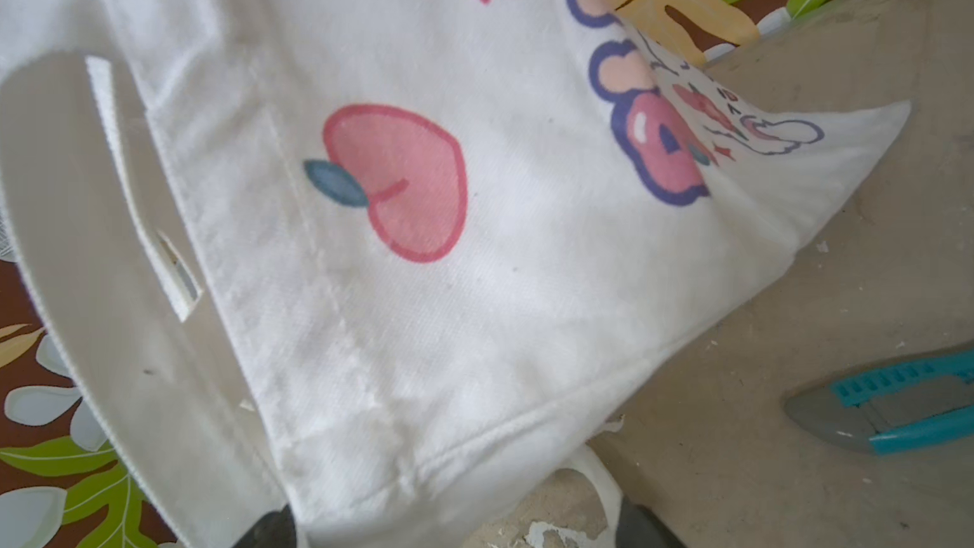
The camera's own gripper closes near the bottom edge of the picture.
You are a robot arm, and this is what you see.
Input: How far past the fingertips, in the pointing direction, is the teal knife located at column 931, row 398?
Output: About 8cm.
Input: Is the teal knife located at column 931, row 398 positioned to the left or right of the gripper in this frame?
Output: Right.
